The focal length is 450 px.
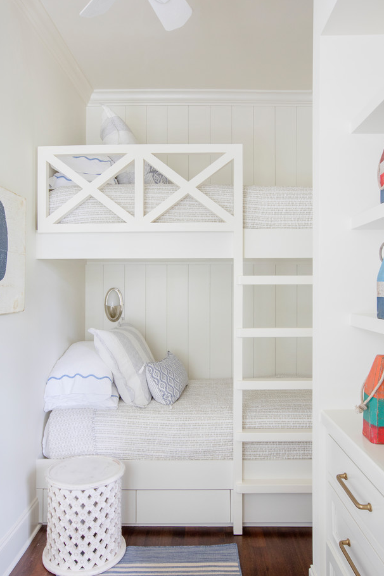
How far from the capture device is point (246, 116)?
3.28 meters

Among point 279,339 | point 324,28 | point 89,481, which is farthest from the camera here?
point 279,339

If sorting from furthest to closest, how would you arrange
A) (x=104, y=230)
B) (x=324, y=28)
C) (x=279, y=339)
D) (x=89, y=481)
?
1. (x=279, y=339)
2. (x=104, y=230)
3. (x=89, y=481)
4. (x=324, y=28)

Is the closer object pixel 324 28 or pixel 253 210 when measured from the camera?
pixel 324 28

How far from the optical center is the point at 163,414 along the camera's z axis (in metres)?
2.33

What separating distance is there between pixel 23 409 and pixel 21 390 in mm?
96

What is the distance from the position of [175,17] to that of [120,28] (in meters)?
0.68

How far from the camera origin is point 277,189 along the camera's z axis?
2.26m

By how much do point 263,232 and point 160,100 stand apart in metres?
1.59

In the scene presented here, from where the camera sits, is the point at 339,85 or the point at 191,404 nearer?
the point at 339,85

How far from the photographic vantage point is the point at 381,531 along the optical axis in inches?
40.8

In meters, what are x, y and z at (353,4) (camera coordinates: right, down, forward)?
(0.47, -0.83, 1.33)

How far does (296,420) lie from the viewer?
228 cm

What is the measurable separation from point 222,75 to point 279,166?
0.77 meters

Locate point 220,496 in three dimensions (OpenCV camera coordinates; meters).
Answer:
(0.15, 1.06, 2.27)

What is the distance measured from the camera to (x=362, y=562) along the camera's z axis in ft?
3.80

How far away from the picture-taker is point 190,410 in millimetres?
2372

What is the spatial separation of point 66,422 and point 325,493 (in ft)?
4.44

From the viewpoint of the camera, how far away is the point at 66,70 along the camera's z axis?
2.72 meters

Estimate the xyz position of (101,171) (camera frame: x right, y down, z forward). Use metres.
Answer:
(-0.50, -0.64, 2.48)

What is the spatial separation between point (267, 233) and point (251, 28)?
1.12 metres

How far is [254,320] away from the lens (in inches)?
130

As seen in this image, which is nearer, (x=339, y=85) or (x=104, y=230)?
(x=339, y=85)
